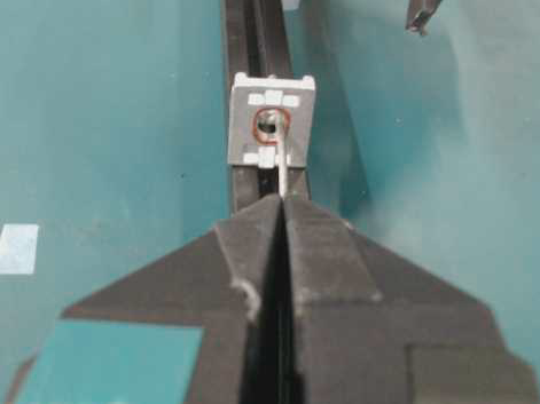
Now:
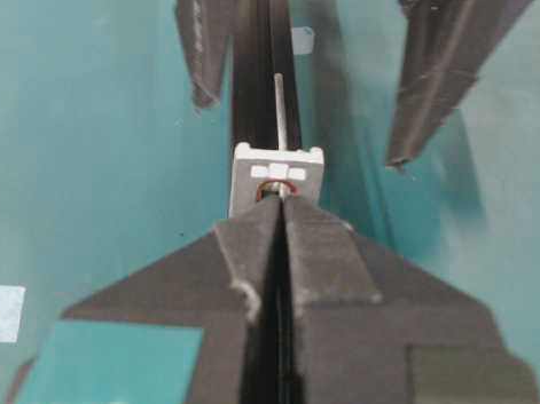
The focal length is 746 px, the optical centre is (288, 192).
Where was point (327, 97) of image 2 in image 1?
[315, 49]
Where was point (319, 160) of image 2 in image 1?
[311, 87]
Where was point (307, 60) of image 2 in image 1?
[295, 15]
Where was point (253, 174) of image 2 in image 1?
[251, 102]
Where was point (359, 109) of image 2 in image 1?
[345, 59]
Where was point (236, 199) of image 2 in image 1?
[235, 127]
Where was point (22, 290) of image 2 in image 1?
[36, 227]
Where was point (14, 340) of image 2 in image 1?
[31, 272]
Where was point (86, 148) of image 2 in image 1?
[88, 99]
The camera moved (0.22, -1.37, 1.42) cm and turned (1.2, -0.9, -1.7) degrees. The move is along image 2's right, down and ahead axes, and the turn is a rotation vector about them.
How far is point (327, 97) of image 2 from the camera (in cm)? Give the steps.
In image 1: (315, 49)
Lens distortion: small
Without the rotation = (315, 49) rotated by (-1.2, 0.9, 1.7) degrees = (331, 66)
Parallax in y = 66 − 97 = -31 px
Pixels from centre = 66 − 192 = -126 px
Depth = (focal length × move down − pixels from centre × move ahead) ÷ parallax = (746 × (-1.37) − (-126) × 1.42) ÷ (-31) = (-1022.02 − (-178.92)) ÷ (-31) = -843.1 ÷ (-31) = 27.2 cm
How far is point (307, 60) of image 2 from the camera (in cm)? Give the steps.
In image 1: (295, 15)
Lens distortion: small
Without the rotation = (295, 15) rotated by (-1.2, 0.9, 1.7) degrees = (312, 32)
Parallax in y = 32 − 60 = -28 px
Pixels from centre = 32 − 192 = -160 px
Depth = (focal length × move down − pixels from centre × move ahead) ÷ parallax = (746 × (-1.37) − (-160) × 1.42) ÷ (-28) = (-1022.02 − (-227.2)) ÷ (-28) = -794.82 ÷ (-28) = 28.4 cm
